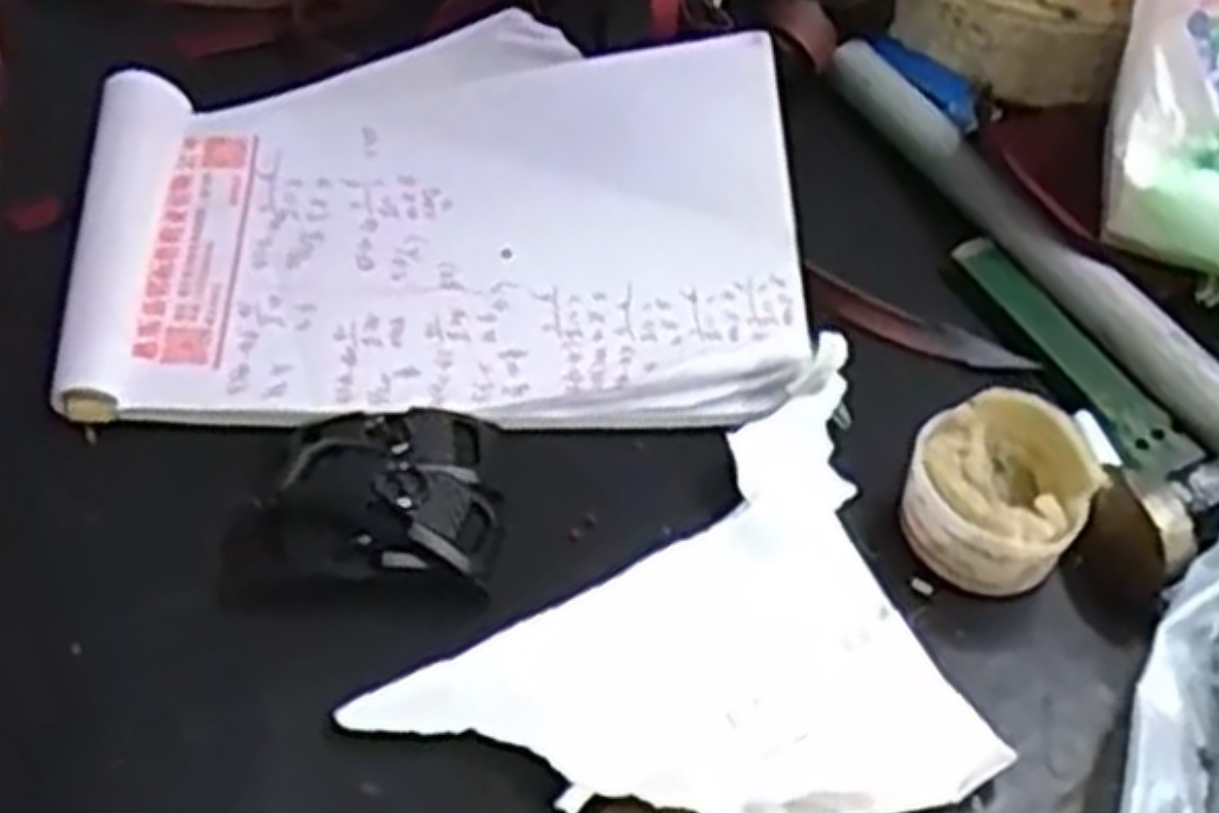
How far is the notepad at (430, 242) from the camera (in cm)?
45.8
